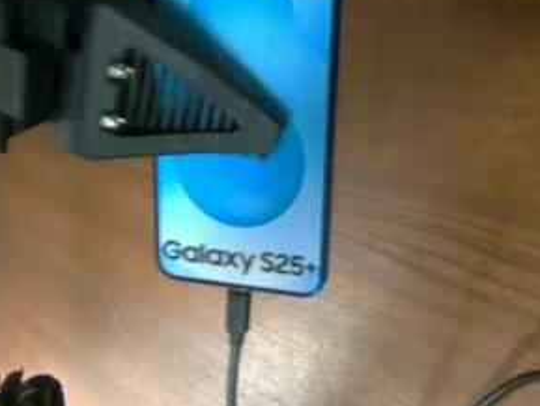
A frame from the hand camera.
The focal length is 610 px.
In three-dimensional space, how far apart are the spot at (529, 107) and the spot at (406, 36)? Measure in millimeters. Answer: roughly 81 millimeters
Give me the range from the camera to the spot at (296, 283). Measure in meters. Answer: Looks like 0.235 meters.
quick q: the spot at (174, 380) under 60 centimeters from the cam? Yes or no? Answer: Yes
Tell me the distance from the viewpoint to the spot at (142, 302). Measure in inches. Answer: It's about 20.3 inches away.
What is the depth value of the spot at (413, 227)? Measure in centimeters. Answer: I'd estimate 30.6 centimeters.
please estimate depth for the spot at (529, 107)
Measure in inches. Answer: 10.1 inches, roughly.
